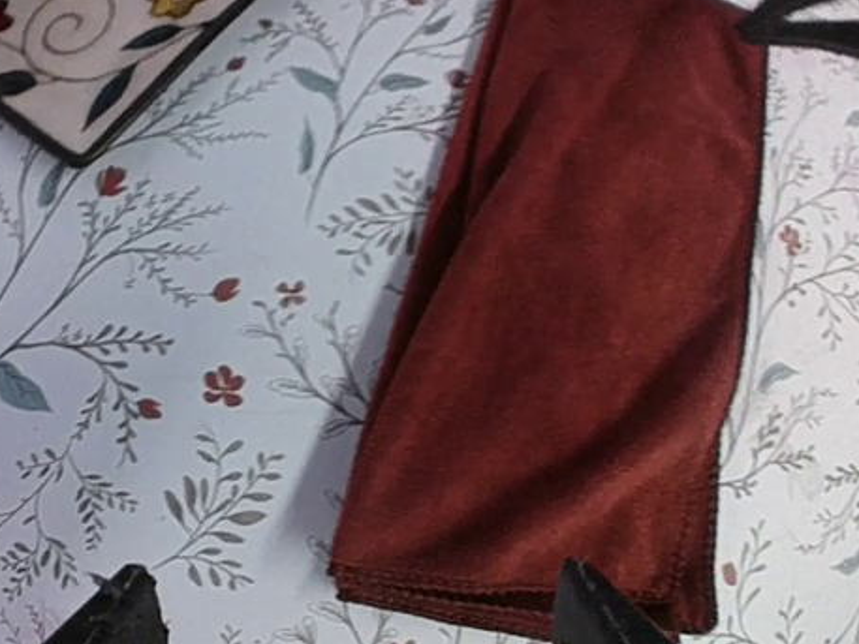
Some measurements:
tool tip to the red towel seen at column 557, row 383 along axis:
0.133 m
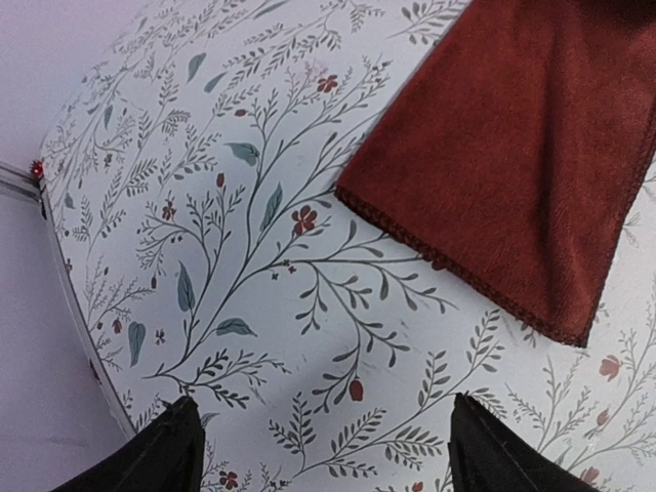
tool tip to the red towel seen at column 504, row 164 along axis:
0.092 m
